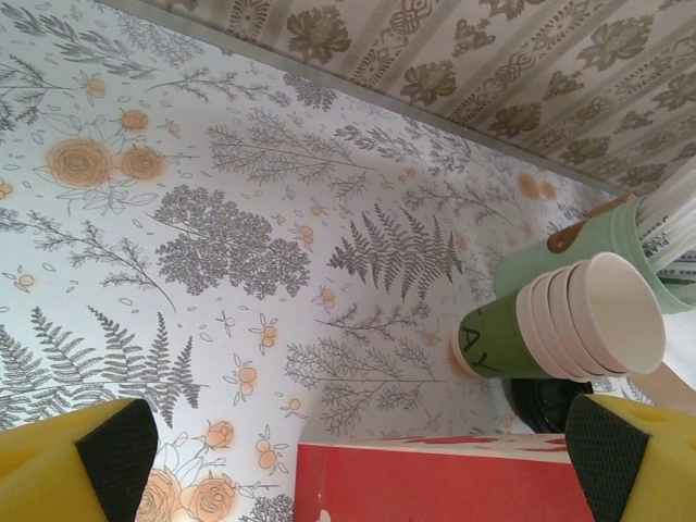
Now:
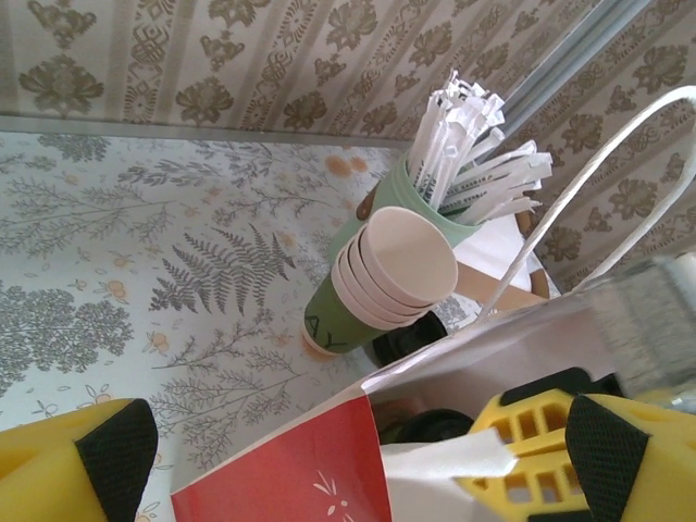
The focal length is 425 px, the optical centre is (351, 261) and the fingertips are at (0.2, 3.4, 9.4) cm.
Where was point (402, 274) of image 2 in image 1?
[609, 329]
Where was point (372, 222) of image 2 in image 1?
[594, 263]
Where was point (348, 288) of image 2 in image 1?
[535, 318]
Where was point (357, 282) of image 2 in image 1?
[549, 315]
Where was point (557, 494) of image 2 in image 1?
out of view
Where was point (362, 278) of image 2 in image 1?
[558, 314]
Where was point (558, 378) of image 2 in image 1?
out of view
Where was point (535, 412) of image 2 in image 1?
out of view
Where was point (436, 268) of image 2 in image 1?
[643, 337]
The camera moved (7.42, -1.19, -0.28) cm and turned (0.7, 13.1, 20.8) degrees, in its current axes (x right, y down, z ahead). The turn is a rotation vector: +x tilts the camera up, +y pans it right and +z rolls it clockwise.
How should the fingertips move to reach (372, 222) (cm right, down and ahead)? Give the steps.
In image 1: (594, 263)
Lens distortion: small
Without the rotation = (594, 263) rotated by (-0.7, -13.1, -20.8) degrees = (467, 206)
Shift in x = 467 - 372 = 95 px
Pixels from centre = 467 - 351 = 116 px
Depth = (focal length * move right - pixels from centre * move ahead) / shift = (425 * 7.42 - 116 * (-0.28)) / 95 = (3153.5 - (-32.48)) / 95 = 3185.98 / 95 = 33.5 cm
Right of the camera = (x - centre x) * depth / focal length = (372 - 351) * 33.5 / 425 = 1.7 cm
Down from the camera = (y - centre y) * depth / focal length = (222 - 261) * 33.5 / 425 = -3.1 cm
Offset = (right, down, depth) - fingertips = (1.7, -3.1, 33.5) - (0.2, 3.4, 9.4) = (1.5, -6.5, 24.1) cm
Would closing now pinch that exact spot? no
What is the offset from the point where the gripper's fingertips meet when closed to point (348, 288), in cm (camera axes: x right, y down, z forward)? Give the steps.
In image 1: (535, 318)
Lens distortion: small
Without the rotation = (535, 318) rotated by (-0.7, -13.1, -20.8) degrees = (439, 271)
Shift in x = 439 - 348 = 91 px
Pixels from centre = 439 - 351 = 88 px
Depth = (focal length * move right - pixels from centre * move ahead) / shift = (425 * 7.42 - 88 * (-0.28)) / 91 = (3153.5 - (-24.64)) / 91 = 3178.14 / 91 = 34.9 cm
Right of the camera = (x - centre x) * depth / focal length = (348 - 351) * 34.9 / 425 = -0.2 cm
Down from the camera = (y - centre y) * depth / focal length = (288 - 261) * 34.9 / 425 = 2.2 cm
Offset = (right, down, depth) - fingertips = (-0.2, 2.2, 34.9) - (0.2, 3.4, 9.4) = (-0.4, -1.2, 25.5) cm
Would closing now pinch that exact spot? no
